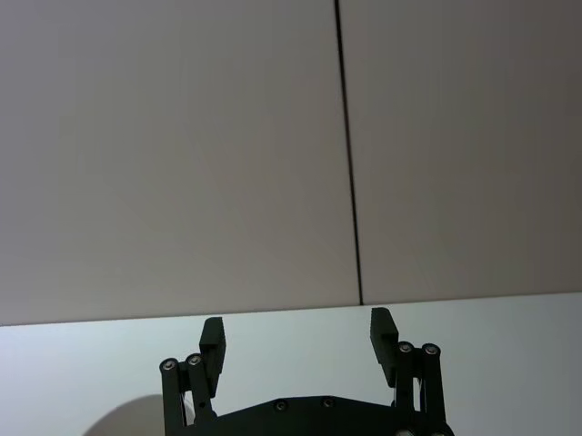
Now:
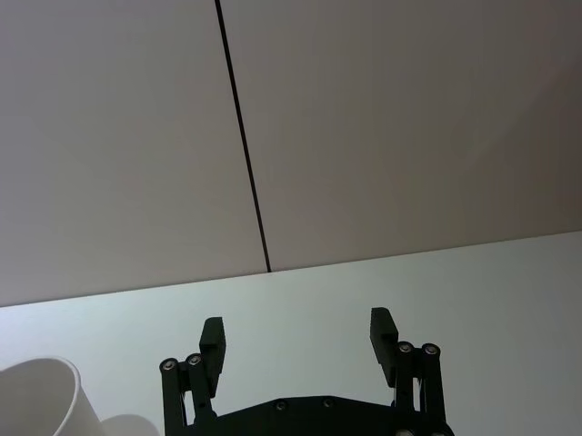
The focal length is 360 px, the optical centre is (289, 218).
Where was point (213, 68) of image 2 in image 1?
[326, 97]
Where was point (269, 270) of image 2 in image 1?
[361, 303]
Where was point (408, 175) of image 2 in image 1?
[529, 211]
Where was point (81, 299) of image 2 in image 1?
[171, 318]
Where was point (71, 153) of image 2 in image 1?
[177, 180]
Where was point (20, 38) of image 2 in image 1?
[145, 72]
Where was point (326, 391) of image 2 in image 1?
out of view
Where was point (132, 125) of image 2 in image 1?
[238, 154]
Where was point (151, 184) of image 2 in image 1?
[250, 211]
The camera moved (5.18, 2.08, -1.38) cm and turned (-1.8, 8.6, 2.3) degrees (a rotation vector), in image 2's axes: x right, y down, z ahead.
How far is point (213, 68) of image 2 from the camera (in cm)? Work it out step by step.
Same point in image 1: (326, 97)
Lens distortion: small
Corrected for the turn = (326, 97) rotated by (1.8, -8.6, -2.3) degrees = (267, 84)
Parallax in x = 267 - 213 = 54 px
Pixels from centre = 267 - 289 = -22 px
Depth = (focal length · move right - pixels from centre · move ahead) / parallax = (360 · 5.18 - (-22) · (-1.38)) / 54 = (1864.8 - 30.36) / 54 = 1834.44 / 54 = 34.0 cm
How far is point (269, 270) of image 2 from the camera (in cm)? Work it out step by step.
Same point in image 1: (361, 303)
Lens distortion: small
Corrected for the turn = (361, 303) rotated by (1.8, -8.6, -2.3) degrees = (309, 288)
Parallax in x = 309 - 269 = 40 px
Pixels from centre = 309 - 289 = 20 px
Depth = (focal length · move right - pixels from centre · move ahead) / parallax = (360 · 5.18 - 20 · (-1.38)) / 40 = (1864.8 - (-27.6)) / 40 = 1892.4 / 40 = 47.3 cm
